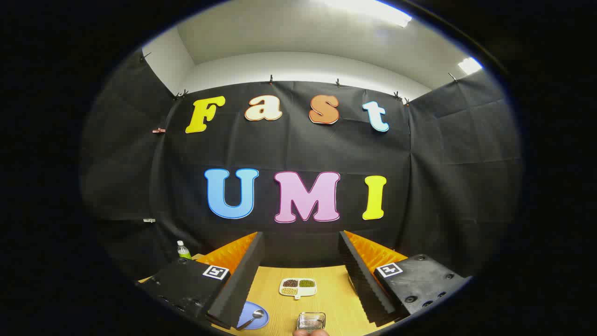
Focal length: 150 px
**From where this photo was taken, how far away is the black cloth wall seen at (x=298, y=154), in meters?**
Close to 0.785 meters.

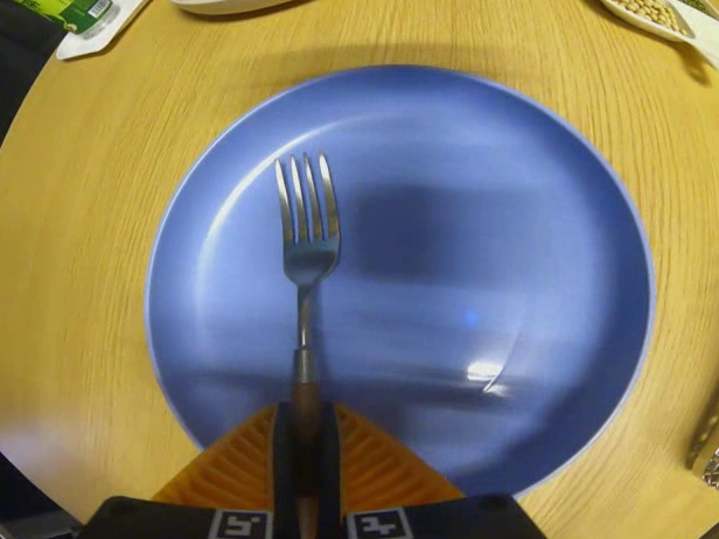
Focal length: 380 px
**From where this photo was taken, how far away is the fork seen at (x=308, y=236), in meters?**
Close to 0.157 meters.

